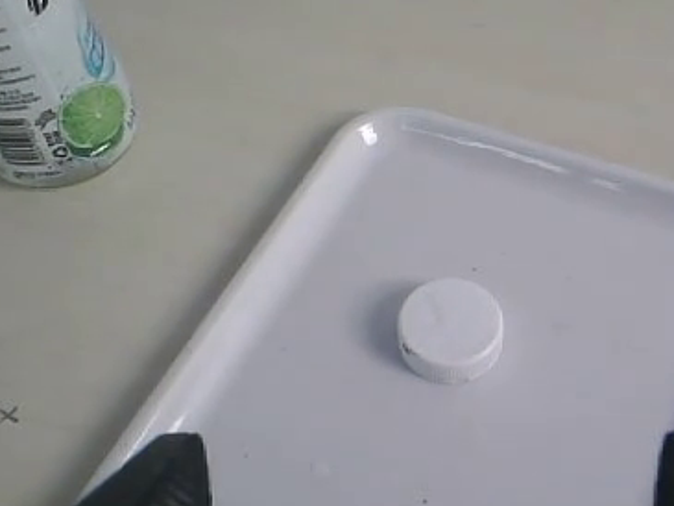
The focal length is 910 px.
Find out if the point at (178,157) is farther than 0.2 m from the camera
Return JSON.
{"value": true}
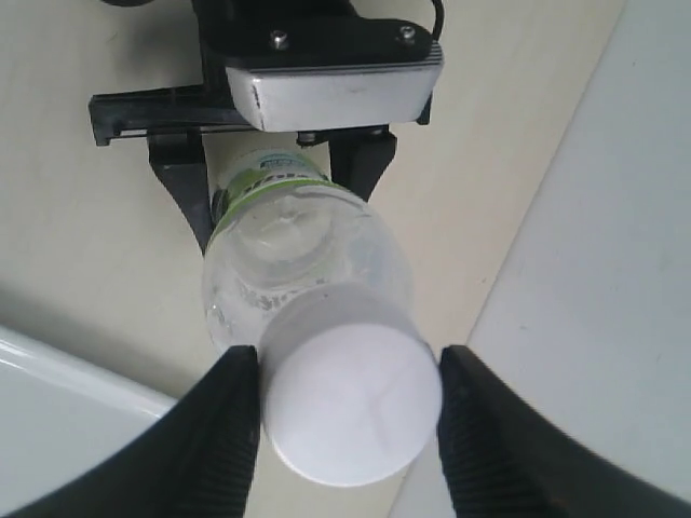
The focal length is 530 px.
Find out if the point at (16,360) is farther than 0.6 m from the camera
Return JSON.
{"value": false}
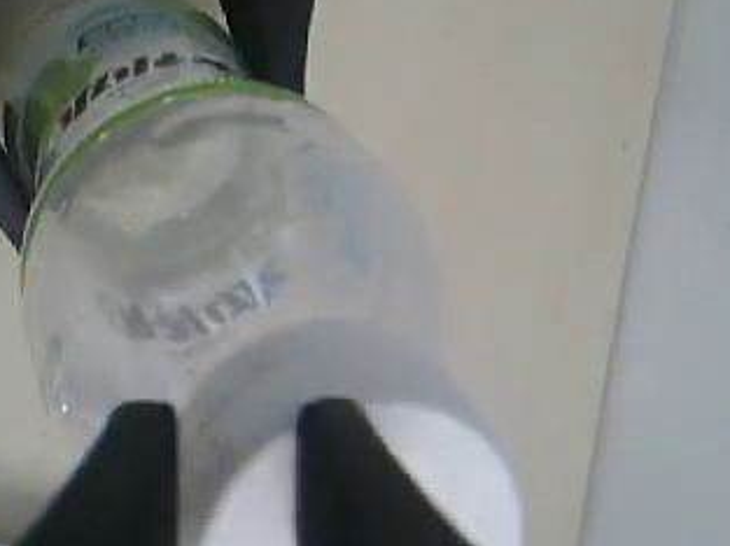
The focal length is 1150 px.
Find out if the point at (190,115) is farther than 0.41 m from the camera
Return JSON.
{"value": false}
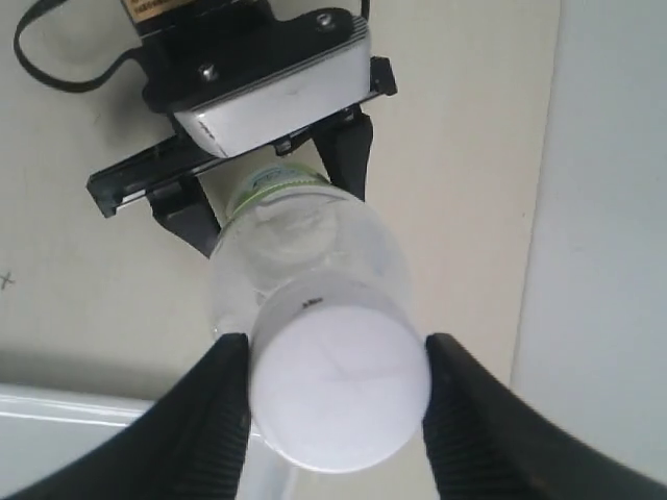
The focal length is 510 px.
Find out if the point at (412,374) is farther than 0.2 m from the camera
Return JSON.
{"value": false}
